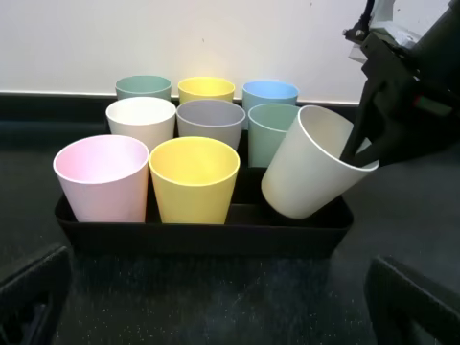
The yellow cup at pixel [195, 177] is placed, relative to the cream cup at pixel [310, 166], to the left in this shot.
The horizontal direction the cream cup at pixel [310, 166] must move in the image to reach the black tray at pixel [191, 235] is left.
Vertical direction in the photo, the cream cup at pixel [310, 166] to the black tray at pixel [191, 235]: down.
Vertical direction of the yellow cup at pixel [195, 177] from the black tray at pixel [191, 235] in the frame: up
